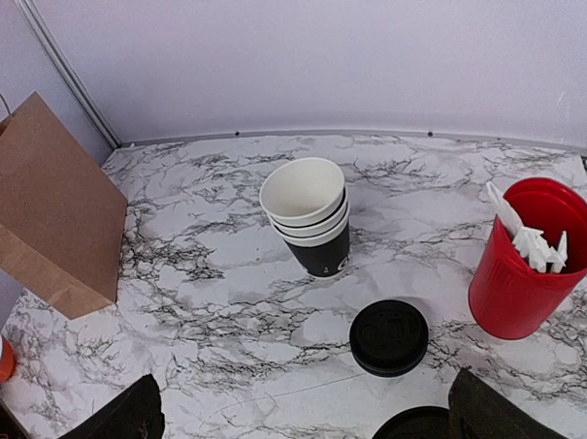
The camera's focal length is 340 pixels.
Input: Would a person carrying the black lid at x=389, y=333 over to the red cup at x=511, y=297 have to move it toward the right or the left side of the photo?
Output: right
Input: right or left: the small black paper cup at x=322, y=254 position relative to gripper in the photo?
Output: right
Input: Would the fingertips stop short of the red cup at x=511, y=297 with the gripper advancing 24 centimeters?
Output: No.
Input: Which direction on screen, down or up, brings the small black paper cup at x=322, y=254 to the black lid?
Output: down
